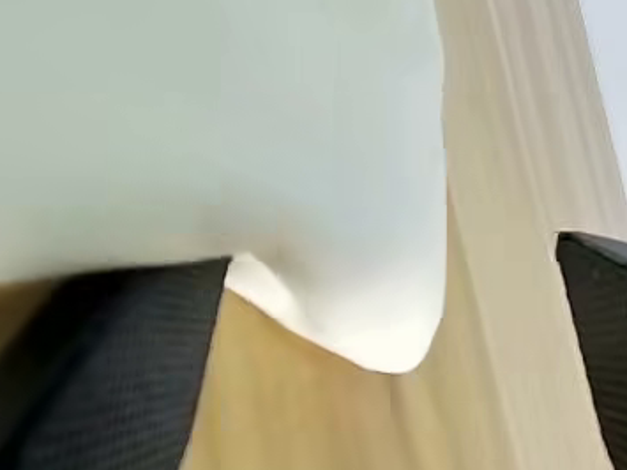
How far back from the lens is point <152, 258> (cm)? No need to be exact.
8
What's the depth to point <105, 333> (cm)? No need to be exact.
6
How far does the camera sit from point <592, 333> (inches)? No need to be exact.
3
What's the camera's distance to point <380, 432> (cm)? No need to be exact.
14
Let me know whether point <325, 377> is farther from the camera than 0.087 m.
Yes.
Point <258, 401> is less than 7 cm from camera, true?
No.
